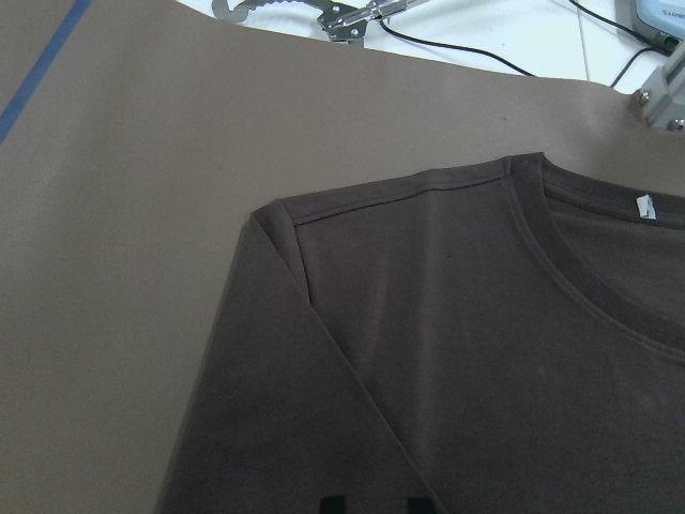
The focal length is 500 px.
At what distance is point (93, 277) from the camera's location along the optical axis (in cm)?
23.5

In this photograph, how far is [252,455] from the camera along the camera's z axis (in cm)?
20.5

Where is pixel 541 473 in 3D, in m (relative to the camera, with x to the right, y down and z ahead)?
(0.085, 0.092, 0.213)

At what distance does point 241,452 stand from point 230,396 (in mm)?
24

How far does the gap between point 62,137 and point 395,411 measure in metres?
0.23

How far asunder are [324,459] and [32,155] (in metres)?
0.22

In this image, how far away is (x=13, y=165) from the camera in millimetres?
260

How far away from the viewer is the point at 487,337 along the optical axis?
24.0 centimetres

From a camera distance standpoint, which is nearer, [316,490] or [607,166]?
[316,490]

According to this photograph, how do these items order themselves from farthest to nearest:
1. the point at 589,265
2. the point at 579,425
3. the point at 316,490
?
1. the point at 589,265
2. the point at 579,425
3. the point at 316,490

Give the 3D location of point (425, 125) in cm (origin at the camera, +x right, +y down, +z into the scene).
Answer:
(5.0, -8.1, 30.1)

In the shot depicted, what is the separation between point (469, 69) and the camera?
328 mm

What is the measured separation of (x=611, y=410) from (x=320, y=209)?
0.559 ft

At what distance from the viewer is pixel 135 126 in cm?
27.9

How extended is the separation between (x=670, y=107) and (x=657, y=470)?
0.21m

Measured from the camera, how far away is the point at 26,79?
0.944 feet

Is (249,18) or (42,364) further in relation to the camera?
(249,18)

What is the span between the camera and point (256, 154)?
0.28 metres

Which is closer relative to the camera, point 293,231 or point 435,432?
point 435,432

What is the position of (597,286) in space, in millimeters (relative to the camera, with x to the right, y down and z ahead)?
(133, 14, 259)

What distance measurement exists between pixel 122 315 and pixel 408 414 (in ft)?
0.45

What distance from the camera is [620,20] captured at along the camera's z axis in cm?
54.7

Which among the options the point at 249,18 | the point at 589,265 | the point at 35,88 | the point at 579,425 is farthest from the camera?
the point at 249,18
